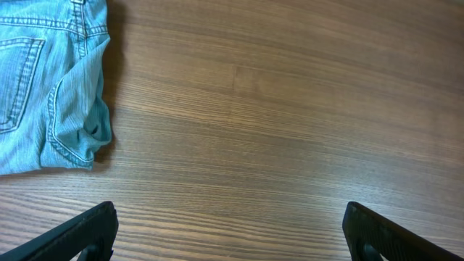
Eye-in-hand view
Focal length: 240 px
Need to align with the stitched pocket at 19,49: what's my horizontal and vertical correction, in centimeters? Translate 23.0cm left and 4.0cm up.
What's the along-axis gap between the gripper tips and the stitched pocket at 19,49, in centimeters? 19.4cm forward.
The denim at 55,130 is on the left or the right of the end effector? Going by the photo, left.
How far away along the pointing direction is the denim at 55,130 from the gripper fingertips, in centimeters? About 13.7cm, forward only.
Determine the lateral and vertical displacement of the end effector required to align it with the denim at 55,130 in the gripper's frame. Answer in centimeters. The gripper should go 17.6cm left and 3.0cm down.
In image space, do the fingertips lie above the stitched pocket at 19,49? No.
